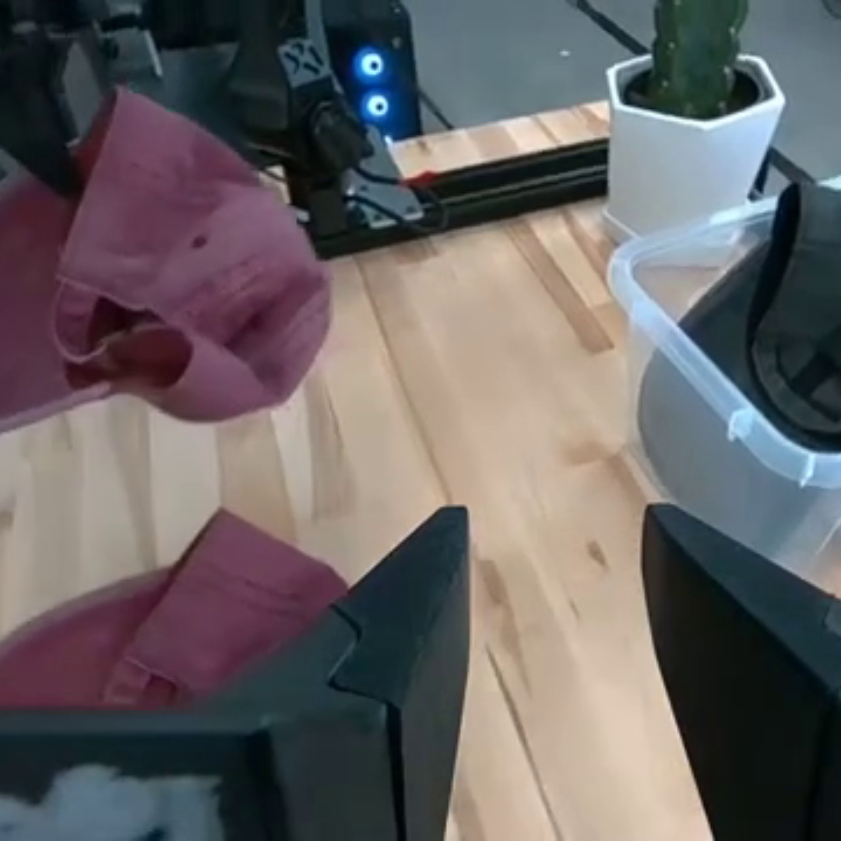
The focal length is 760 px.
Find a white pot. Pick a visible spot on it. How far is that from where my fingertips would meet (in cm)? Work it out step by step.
Where the fingertips would meet: at (572, 546), depth ≈ 10.9 cm
White pot: at (685, 162), depth ≈ 57.6 cm
Ahead = object depth - fingertip depth = 57.6 - 10.9 = 46.7 cm
Right of the fingertips ≈ 13.2 cm
Down from the fingertips ≈ -21.2 cm
Distance = sqrt(ahead^2 + right^2 + down^2) = sqrt(46.7^2 + 13.2^2 + (-21.2)^2) = 53.0 cm
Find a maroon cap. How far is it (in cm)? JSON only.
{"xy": [141, 290], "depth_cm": 38.8}
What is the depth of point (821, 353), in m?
0.48
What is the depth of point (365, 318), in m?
0.63
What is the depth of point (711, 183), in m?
0.59
